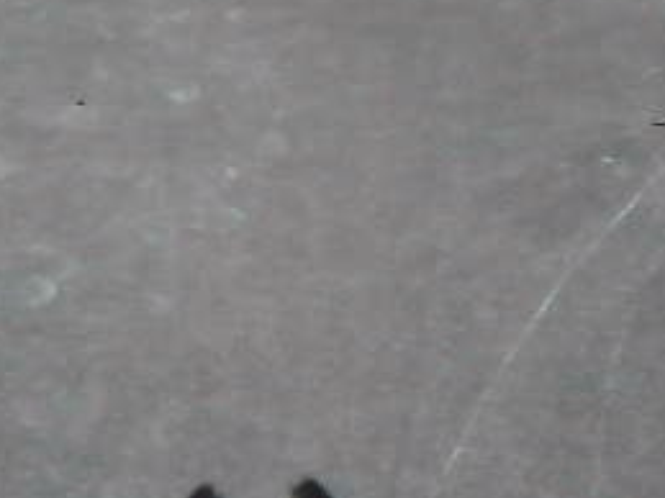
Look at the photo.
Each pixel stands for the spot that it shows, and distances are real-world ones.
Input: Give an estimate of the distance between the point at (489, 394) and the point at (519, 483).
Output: Approx. 3.4 centimeters.
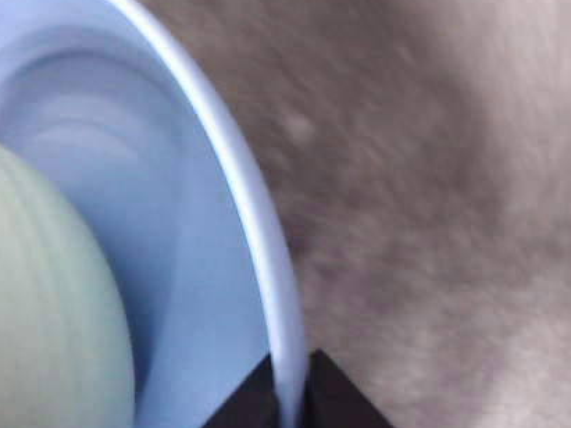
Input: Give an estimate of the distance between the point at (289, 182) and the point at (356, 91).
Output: Approx. 3.1 centimeters.
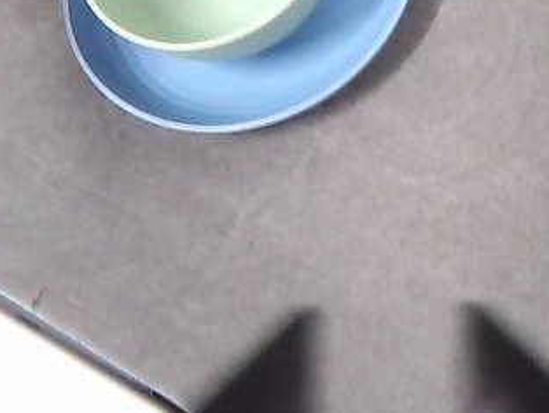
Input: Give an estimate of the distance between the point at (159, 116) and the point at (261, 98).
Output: Approx. 5.3 centimeters.
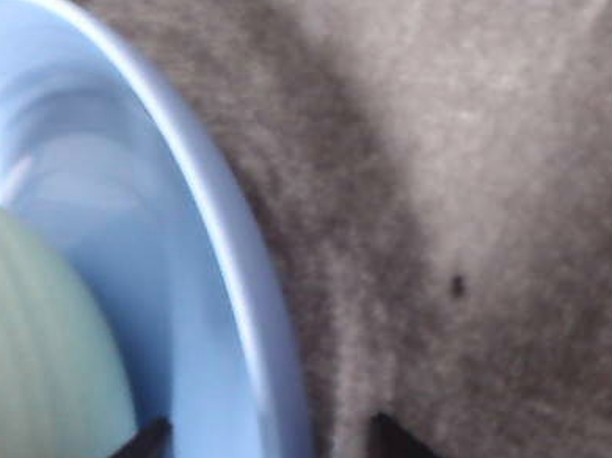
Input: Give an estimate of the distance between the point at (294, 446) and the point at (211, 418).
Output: Approx. 3.4 centimeters.
